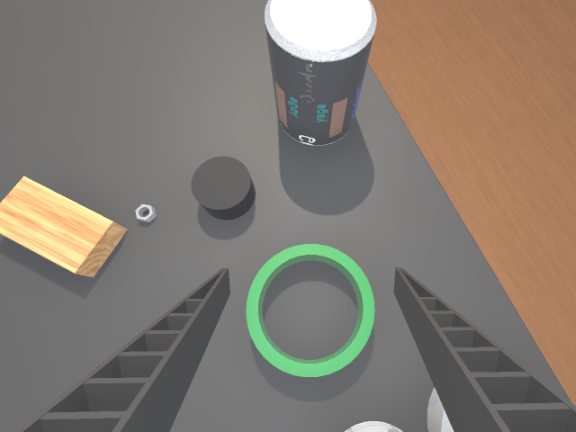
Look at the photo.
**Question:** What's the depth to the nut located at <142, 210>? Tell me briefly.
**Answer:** It's 0.287 m away.

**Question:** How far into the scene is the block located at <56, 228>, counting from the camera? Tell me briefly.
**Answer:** The camera is 0.265 m from the block located at <56, 228>.

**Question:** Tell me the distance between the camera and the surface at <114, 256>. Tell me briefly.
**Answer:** Roughly 0.279 m from the viewpoint.

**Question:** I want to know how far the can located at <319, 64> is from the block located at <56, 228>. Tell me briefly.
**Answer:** ~0.227 m

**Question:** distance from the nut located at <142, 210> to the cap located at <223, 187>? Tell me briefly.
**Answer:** Somewhere around 0.076 m.

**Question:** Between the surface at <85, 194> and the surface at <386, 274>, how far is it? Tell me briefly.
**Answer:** About 0.264 m.

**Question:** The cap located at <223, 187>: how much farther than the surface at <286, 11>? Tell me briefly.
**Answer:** Estimated 0.055 m.

